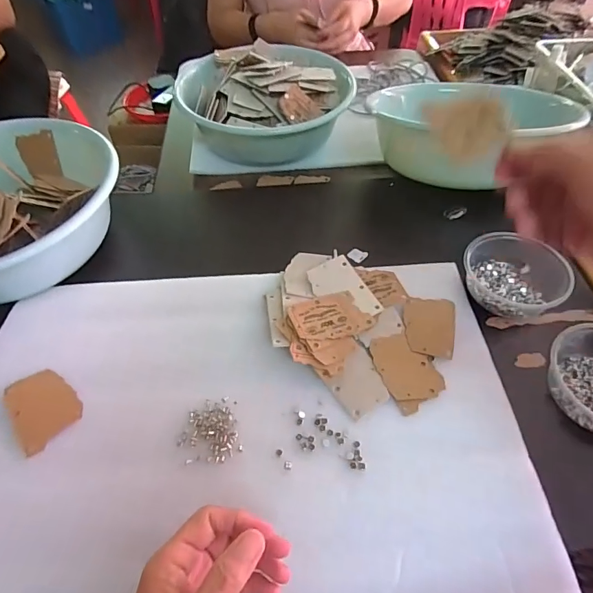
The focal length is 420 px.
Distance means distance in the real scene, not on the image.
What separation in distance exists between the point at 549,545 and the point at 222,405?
292 mm

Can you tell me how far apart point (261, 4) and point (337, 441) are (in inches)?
45.80

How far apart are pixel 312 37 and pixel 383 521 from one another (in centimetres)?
103.4

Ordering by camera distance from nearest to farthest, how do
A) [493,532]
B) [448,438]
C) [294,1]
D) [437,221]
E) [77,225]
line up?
[493,532], [448,438], [77,225], [437,221], [294,1]

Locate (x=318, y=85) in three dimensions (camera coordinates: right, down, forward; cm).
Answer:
(3.7, -36.0, 71.2)

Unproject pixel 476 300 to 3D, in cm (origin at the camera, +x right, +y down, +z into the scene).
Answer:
(20.4, 0.5, 47.4)

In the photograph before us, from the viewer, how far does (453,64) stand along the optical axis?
3.111 ft

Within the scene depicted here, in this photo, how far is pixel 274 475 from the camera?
361 mm

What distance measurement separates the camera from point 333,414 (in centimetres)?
39.3

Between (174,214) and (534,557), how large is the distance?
0.624 meters

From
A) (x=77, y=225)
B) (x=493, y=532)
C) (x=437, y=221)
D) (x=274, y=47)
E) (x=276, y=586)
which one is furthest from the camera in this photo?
(x=274, y=47)

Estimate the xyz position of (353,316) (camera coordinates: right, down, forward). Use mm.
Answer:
(61, 22, 445)

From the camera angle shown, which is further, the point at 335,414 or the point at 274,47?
the point at 274,47

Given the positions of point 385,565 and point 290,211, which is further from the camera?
point 290,211

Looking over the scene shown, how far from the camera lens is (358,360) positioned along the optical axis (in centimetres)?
42.3

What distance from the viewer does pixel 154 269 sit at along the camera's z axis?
621 mm

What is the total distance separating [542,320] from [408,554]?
0.288m

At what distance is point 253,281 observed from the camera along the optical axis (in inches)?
19.51

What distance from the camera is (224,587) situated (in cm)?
25.1

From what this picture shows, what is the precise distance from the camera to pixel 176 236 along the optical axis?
0.668m

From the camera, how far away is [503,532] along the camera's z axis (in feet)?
1.081

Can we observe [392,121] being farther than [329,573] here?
Yes

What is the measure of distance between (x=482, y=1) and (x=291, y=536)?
2.321 meters
